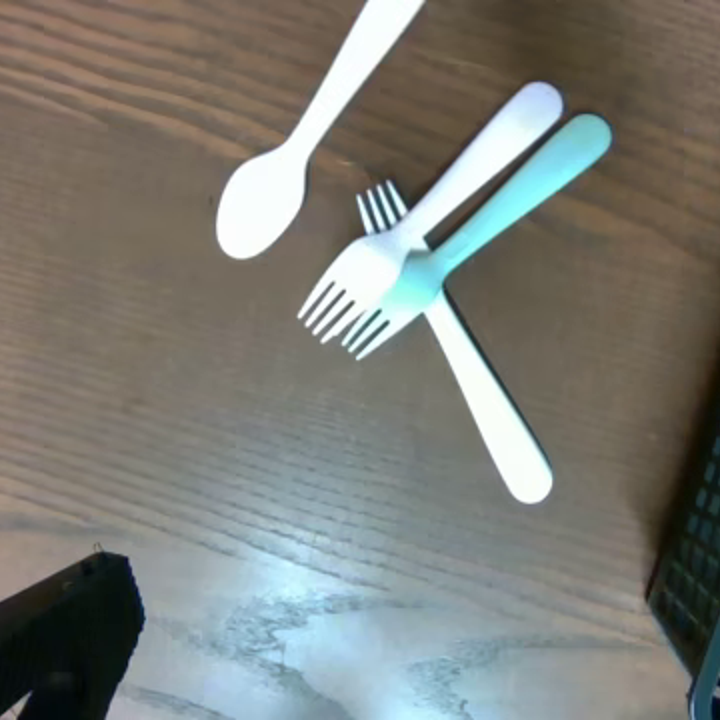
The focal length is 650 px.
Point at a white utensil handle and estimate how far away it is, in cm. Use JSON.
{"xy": [519, 459], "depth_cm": 30.5}
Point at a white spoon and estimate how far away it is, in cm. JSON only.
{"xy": [261, 201], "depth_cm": 29.5}
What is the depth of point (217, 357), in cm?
29.8
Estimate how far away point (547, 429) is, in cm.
30.7
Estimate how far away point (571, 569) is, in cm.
30.8
